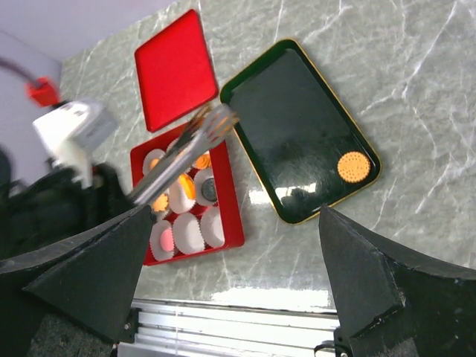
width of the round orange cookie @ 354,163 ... 47 mm
